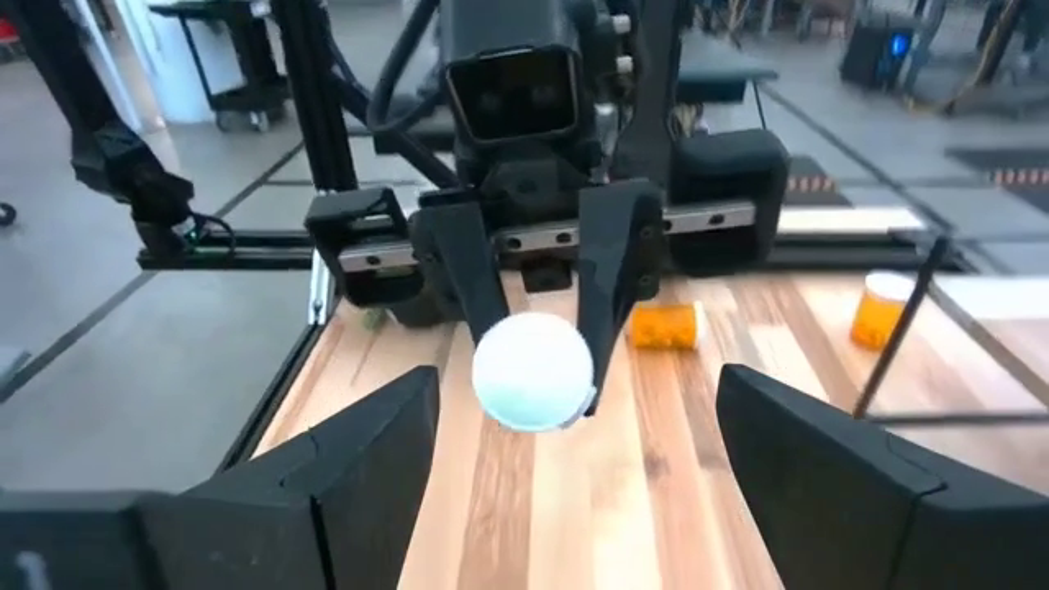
> How much jaw opening does the white cap located at (533,361) require? (in cm)
My estimate is 2.7 centimeters.
> Give me the range from the camera to the white cap located at (533,361). (in cm)
I'd say 11.7 centimeters.
